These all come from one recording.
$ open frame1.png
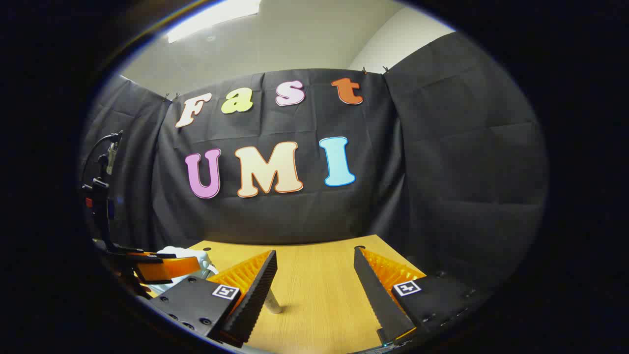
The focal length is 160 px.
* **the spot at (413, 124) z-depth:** 833 mm
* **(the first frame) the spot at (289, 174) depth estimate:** 862 mm
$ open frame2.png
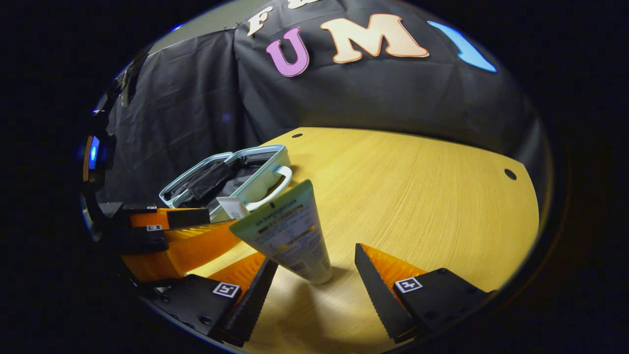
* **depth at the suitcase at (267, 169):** 333 mm
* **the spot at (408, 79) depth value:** 351 mm
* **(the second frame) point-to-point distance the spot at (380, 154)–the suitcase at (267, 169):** 301 mm
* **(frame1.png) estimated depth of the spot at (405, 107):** 881 mm
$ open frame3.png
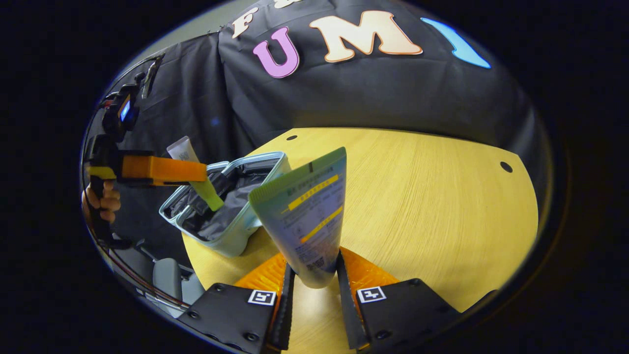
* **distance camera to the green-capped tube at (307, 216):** 72 mm
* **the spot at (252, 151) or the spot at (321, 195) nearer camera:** the spot at (321, 195)
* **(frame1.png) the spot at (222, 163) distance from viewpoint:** 827 mm
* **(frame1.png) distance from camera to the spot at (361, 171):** 880 mm
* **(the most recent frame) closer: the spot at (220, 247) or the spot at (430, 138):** the spot at (220, 247)
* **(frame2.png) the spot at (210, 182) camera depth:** 368 mm
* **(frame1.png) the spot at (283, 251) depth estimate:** 736 mm
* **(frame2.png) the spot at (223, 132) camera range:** 935 mm
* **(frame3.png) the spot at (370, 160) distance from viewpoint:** 407 mm
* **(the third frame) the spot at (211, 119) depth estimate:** 829 mm
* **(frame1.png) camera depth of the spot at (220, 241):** 800 mm
